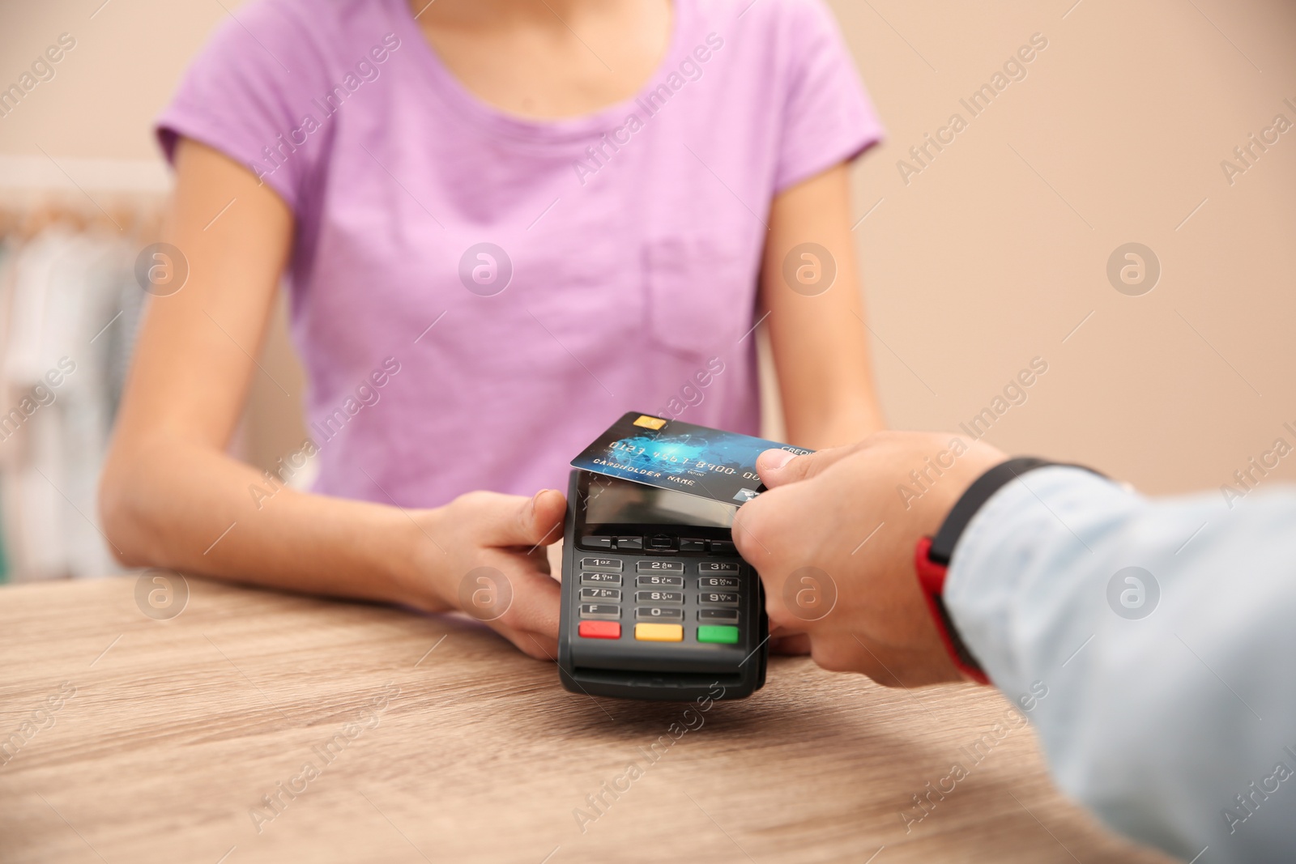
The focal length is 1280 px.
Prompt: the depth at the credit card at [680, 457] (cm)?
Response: 55.8 cm or so.

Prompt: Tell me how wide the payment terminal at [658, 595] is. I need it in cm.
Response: The payment terminal at [658, 595]: about 8.4 cm.

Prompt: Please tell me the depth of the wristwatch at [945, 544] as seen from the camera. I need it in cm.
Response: It's 43.0 cm away.

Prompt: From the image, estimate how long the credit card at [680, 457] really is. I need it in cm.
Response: Roughly 9.8 cm.

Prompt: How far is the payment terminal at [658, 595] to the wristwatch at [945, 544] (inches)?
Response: Looks like 5.3 in.

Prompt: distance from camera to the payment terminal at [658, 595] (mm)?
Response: Its depth is about 520 mm.

